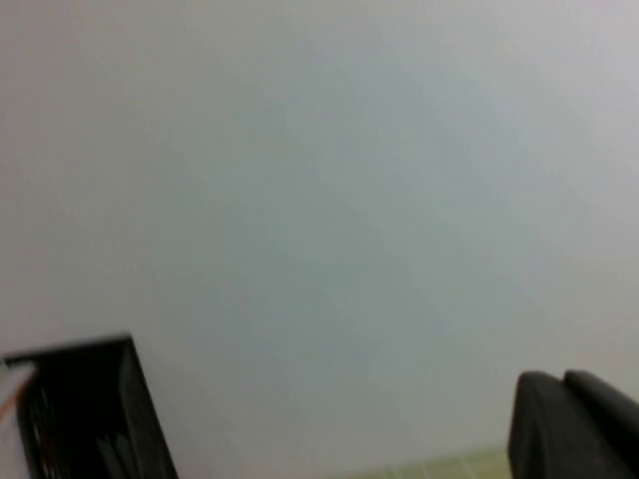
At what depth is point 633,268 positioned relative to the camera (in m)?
0.64

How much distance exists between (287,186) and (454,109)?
6.91 inches

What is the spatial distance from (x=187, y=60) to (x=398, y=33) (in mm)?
191

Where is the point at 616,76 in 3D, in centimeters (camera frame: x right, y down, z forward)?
(29.3, -16.4, 58.5)

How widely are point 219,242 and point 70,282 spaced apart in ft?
0.47

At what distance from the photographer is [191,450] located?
637 millimetres

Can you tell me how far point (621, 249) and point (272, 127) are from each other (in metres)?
0.39

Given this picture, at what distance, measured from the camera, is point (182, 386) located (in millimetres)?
613

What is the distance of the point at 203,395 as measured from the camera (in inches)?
24.35

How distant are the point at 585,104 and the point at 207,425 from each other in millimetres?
496

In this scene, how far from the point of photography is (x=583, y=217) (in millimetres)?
622

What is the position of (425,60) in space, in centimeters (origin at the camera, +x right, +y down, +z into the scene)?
(10.5, -17.2, 56.0)

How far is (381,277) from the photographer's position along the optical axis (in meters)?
0.61

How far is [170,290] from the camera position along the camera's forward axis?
583mm

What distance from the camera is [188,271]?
581 mm

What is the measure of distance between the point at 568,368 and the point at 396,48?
1.323 ft

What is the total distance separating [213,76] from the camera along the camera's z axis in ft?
1.77

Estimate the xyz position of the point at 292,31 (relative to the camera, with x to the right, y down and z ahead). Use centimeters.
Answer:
(-1.7, -19.2, 53.9)
